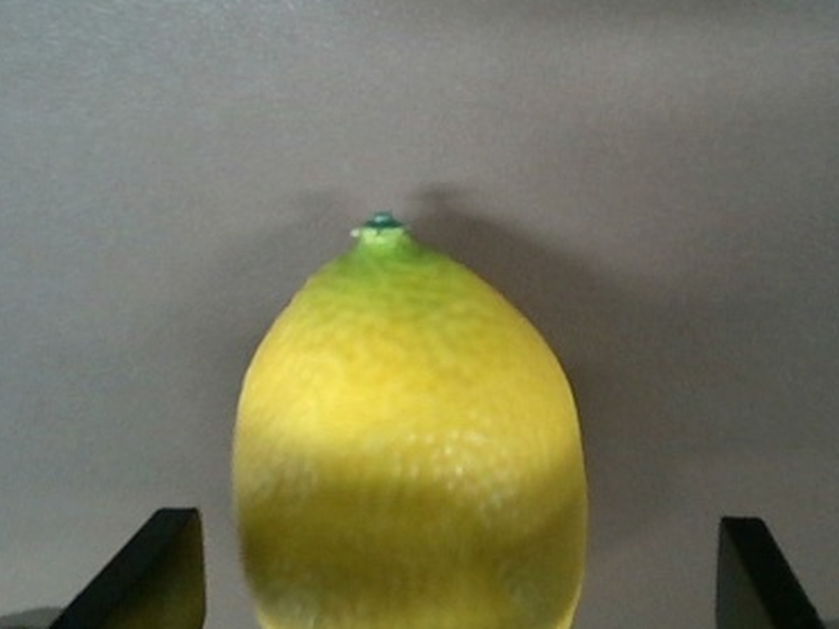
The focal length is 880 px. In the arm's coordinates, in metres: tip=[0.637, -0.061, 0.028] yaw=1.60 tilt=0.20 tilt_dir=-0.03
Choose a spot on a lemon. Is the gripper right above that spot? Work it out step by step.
Lemon: pixel (411, 488)
Going straight down, the gripper lands at: (461, 558)
Error right in the image ≈ -0.005 m
Error up in the image ≈ 0.031 m
Image right, in the arm's axes = (cos(yaw), sin(yaw)) = (cos(1.60), sin(1.60)) = (-0.029, 1.000)
Image up, in the arm's axes = (-sin(yaw), cos(yaw)) = (-1.000, -0.029)
Move = error right * image right + error up * image up = -0.005 * (-0.029, 1.000) + 0.031 * (-1.000, -0.029) = (-0.031, -0.006) m
Target = tip + move = (0.637, -0.061) + (-0.031, -0.006) = (0.606, -0.067) m
Distance to move = sqrt((-0.031)^2 + (-0.006)^2) = 0.032 m
Lined up (within 0.02 m)? 0.032 >= 0.02, so no
